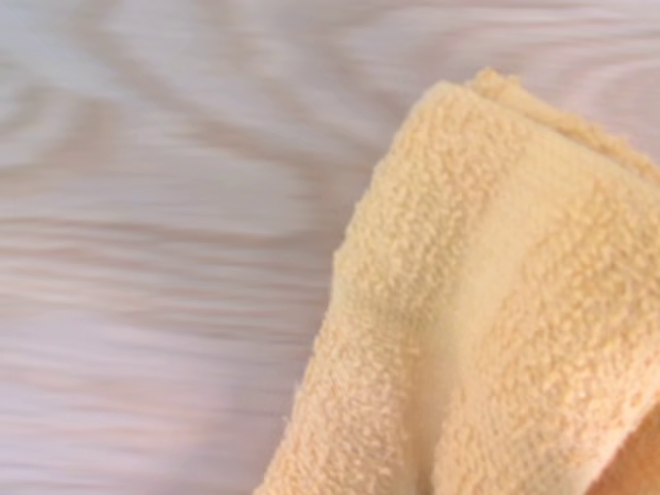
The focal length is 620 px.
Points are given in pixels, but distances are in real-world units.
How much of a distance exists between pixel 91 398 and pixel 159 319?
0.025m

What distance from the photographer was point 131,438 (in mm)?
153

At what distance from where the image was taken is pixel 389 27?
158 mm

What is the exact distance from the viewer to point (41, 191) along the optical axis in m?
0.150

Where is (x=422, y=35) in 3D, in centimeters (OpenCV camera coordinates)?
(2.1, -5.5, 16.0)

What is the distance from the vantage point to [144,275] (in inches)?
5.99

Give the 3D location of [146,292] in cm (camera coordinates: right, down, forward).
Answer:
(-4.7, 1.0, 15.2)

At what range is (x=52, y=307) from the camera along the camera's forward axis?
0.492 feet

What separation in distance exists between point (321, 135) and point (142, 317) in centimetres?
6.3

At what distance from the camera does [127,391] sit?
0.152 metres

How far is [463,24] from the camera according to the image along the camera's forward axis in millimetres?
160

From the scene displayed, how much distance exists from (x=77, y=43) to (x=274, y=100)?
4.9cm

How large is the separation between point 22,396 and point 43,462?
0.055ft

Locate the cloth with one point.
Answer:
[494,308]

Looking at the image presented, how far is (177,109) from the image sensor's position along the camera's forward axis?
0.502ft
